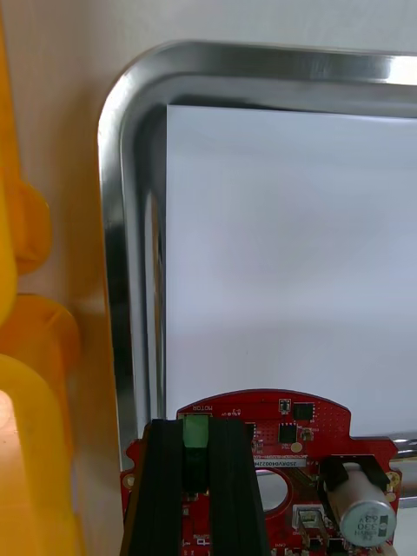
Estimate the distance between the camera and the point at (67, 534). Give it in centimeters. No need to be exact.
The photo places the point at (67, 534) at a depth of 15 centimetres.
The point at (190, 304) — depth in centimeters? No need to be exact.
From the lens, the point at (190, 304) is about 19 centimetres away.
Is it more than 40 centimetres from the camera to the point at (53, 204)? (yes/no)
no
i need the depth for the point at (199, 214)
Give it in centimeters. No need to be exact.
The depth at the point at (199, 214) is 17 centimetres.
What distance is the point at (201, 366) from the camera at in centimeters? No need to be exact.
The distance between the lens and the point at (201, 366) is 20 centimetres.
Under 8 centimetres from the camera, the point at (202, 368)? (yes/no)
no
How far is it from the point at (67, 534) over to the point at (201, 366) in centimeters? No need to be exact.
The segment joining the point at (67, 534) and the point at (201, 366) has a length of 10 centimetres.
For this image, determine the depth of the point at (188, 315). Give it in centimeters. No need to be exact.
The depth of the point at (188, 315) is 19 centimetres.
